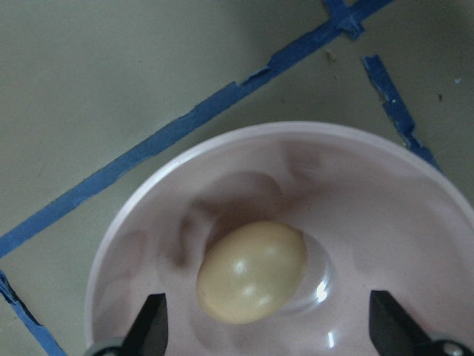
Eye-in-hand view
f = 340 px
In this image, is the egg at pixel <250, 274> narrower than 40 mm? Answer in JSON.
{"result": false}
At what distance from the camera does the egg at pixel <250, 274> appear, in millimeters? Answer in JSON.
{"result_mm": 155}
